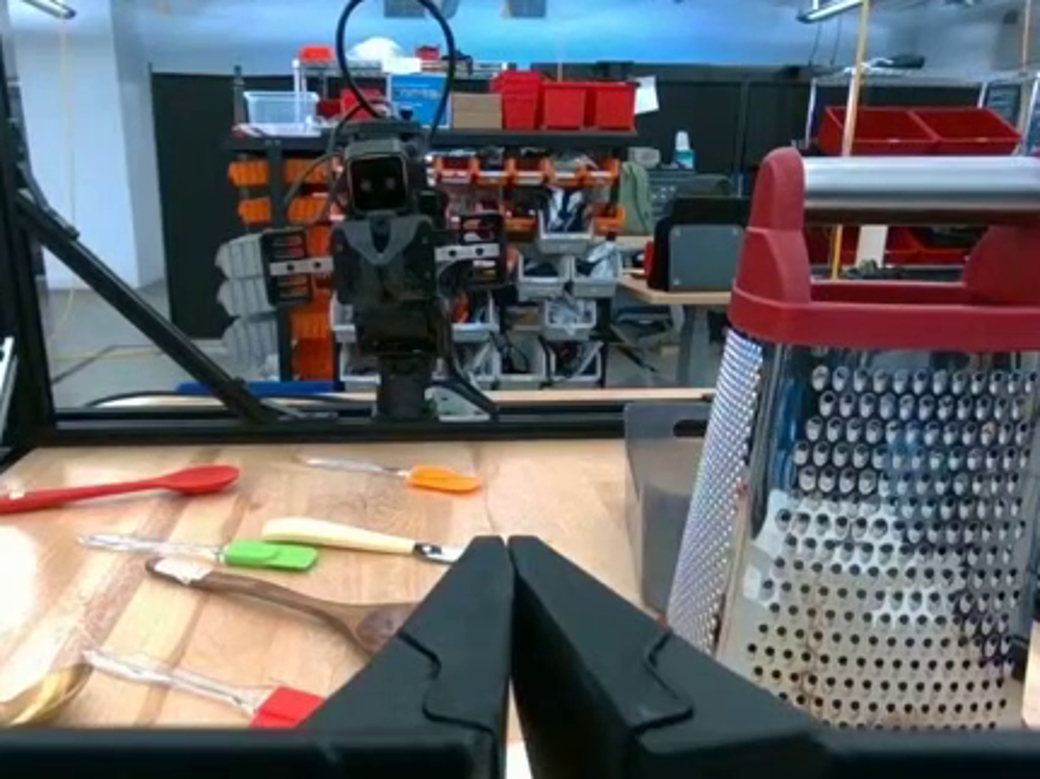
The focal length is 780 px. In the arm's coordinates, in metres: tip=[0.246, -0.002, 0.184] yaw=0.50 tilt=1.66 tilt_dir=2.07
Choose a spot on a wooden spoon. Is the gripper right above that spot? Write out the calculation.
Wooden spoon: at (370, 623)
Where the gripper would land: below the picture
Error right in the picture ~ -0.046 m
Error up in the picture ~ 0.299 m
Picture right, in the arm's axes = (cos(yaw), sin(yaw)) = (cos(0.50), sin(0.50)) = (0.878, 0.479)
Picture up, in the arm's axes = (-sin(yaw), cos(yaw)) = (-0.479, 0.878)
Move = error right * picture right + error up * picture up = -0.046 * (0.878, 0.479) + 0.299 * (-0.479, 0.878) = (-0.184, 0.240) m
New position = tip + move = (0.246, -0.002) + (-0.184, 0.240) = (0.062, 0.238) m
Length of the move = sqrt((-0.184)**2 + 0.240**2) = 0.302 m
Lined up (within 0.02 m)? 0.302 >= 0.02, so no
